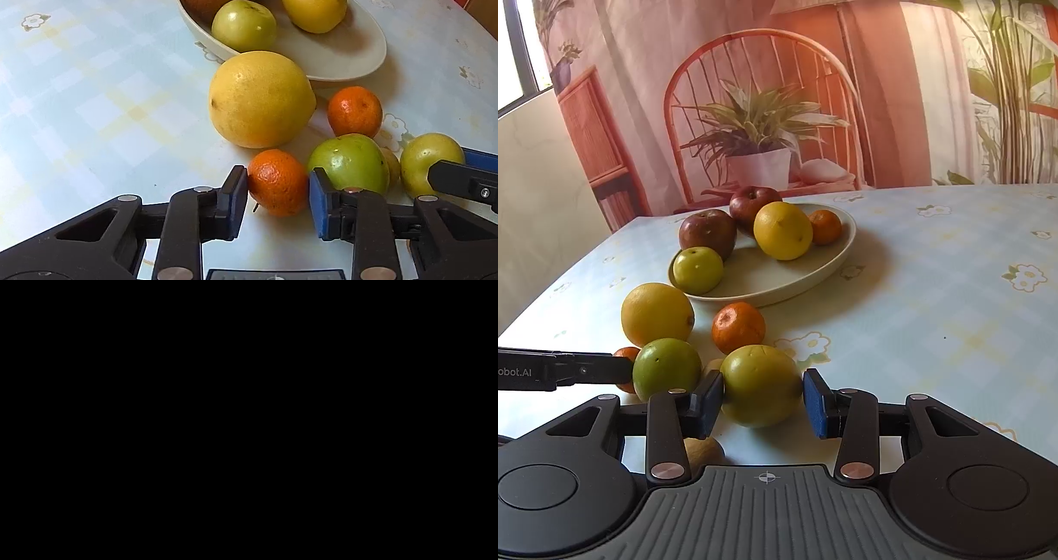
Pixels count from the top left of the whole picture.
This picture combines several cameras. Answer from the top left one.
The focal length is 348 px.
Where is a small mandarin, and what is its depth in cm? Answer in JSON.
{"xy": [276, 181], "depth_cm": 13.6}
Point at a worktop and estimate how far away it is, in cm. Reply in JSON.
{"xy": [52, 76], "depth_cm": 18.4}
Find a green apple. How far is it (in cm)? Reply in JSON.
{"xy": [349, 163], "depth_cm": 15.0}
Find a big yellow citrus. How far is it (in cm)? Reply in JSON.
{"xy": [259, 98], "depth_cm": 16.7}
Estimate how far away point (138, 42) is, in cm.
23.1
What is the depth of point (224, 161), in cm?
18.5
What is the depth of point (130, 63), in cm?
21.4
